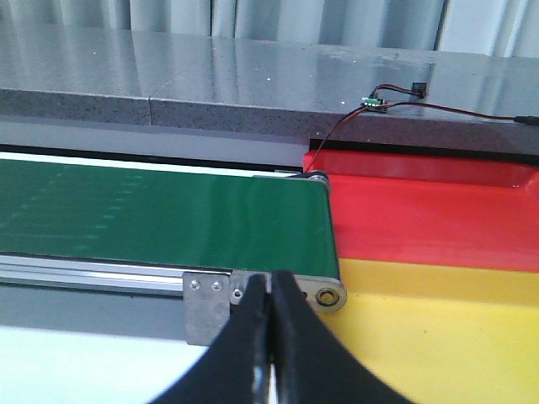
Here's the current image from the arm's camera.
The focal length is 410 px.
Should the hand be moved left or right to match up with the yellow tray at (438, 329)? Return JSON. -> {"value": "right"}
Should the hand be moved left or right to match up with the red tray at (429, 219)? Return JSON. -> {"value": "right"}
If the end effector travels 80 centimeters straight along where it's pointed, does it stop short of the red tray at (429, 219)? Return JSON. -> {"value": false}
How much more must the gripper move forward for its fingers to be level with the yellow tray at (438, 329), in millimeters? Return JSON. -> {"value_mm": 182}
